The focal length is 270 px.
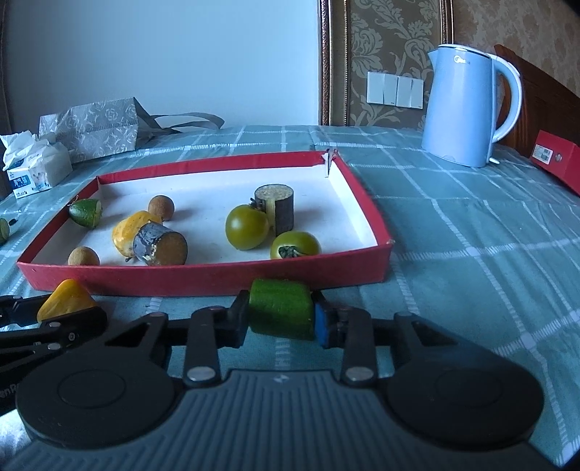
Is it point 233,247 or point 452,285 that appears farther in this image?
point 233,247

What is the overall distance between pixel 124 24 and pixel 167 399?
95.1cm

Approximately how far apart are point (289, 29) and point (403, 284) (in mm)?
711

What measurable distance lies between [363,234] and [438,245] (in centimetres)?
7.8

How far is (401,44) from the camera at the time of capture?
1.834 ft

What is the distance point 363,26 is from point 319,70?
18.6 cm

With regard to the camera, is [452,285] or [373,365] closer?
[373,365]

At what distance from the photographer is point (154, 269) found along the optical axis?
158 mm

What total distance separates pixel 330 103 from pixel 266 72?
7.78 inches

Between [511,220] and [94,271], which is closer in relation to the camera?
[94,271]

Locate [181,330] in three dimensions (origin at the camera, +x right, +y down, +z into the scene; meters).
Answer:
(-0.034, 0.034, 0.084)

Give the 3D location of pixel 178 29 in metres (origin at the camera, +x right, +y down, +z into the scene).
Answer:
(-0.291, -0.577, 0.574)

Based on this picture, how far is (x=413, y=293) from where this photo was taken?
0.583 ft

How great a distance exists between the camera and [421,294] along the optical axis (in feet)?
0.578

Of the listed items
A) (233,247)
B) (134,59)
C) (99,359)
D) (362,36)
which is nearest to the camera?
(99,359)

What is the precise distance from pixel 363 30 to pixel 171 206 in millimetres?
668

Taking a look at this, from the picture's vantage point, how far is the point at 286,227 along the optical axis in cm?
24.0

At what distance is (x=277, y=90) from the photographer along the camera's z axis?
68.3 cm

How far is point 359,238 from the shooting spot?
0.231 m

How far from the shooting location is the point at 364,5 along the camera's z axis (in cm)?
50.4

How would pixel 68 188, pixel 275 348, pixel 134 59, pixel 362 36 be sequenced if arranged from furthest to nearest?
pixel 134 59, pixel 362 36, pixel 68 188, pixel 275 348

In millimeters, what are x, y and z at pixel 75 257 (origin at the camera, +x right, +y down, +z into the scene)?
(-167, 22, 173)

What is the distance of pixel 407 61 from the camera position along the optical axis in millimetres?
585
